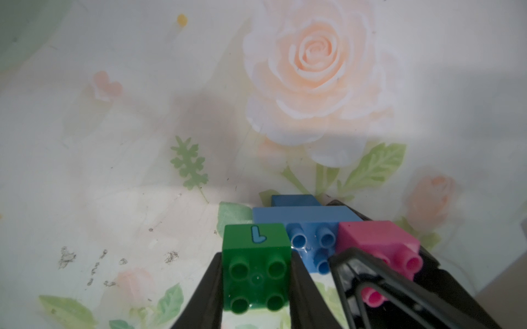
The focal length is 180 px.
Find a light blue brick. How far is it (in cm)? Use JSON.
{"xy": [308, 217], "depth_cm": 11.4}
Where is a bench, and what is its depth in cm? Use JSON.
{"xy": [114, 143], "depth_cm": 12.6}
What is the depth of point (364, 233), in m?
0.101
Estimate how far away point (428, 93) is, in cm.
14.7
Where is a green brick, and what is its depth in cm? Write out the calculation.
Position in the image: (257, 273)
Edges: (222, 269), (289, 268)
Apparent size = √((289 - 222)² + (269 - 268)²) = 67 px
Actual size ≈ 3.0 cm
Distance = focal length × actual size / apparent size = 180 × 3.0 / 67 = 8.1 cm
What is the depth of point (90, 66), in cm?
11.6
